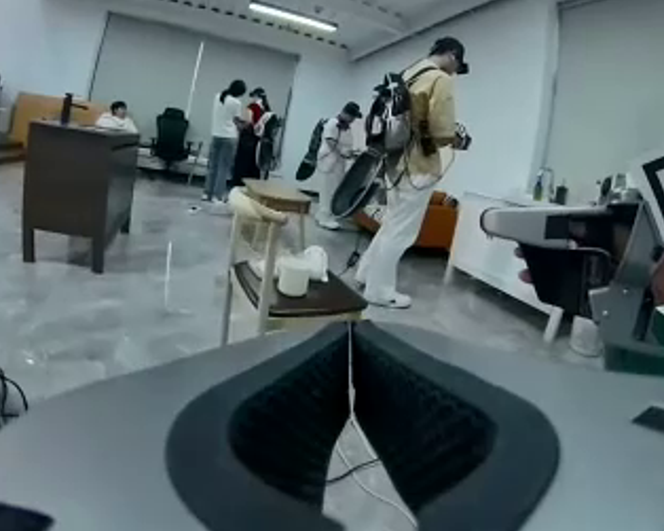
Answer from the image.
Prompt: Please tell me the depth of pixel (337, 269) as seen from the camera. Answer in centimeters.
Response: Depth: 250.7cm.

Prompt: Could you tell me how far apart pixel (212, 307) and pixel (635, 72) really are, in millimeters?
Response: Looks like 3183mm.

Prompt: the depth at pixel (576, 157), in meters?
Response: The camera is 2.045m from pixel (576, 157).

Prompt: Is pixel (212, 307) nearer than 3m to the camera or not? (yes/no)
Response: Yes.

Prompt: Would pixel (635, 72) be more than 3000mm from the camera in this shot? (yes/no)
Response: No.

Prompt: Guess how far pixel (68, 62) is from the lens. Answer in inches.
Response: 135.8in from the camera.

